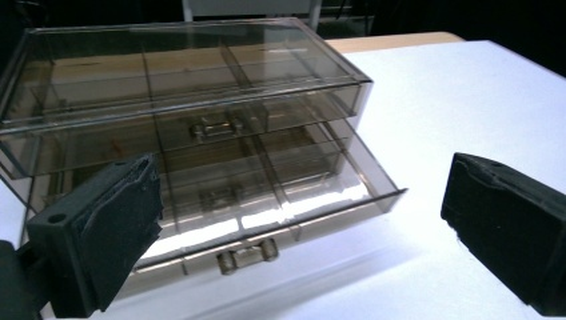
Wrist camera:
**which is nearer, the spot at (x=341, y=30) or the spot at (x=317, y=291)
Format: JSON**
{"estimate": "spot at (x=317, y=291)"}

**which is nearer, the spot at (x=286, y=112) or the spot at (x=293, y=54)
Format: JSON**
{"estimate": "spot at (x=286, y=112)"}

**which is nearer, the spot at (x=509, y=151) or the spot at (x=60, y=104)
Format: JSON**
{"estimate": "spot at (x=60, y=104)"}

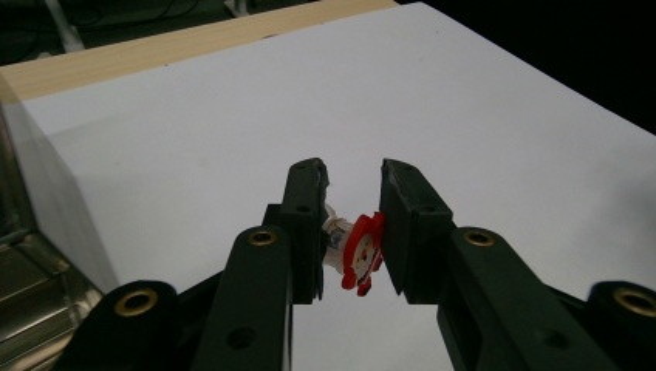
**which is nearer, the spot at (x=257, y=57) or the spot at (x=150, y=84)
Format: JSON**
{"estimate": "spot at (x=150, y=84)"}

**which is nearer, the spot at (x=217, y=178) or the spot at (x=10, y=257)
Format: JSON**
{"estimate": "spot at (x=10, y=257)"}

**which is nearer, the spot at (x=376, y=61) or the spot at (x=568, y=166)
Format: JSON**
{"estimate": "spot at (x=568, y=166)"}

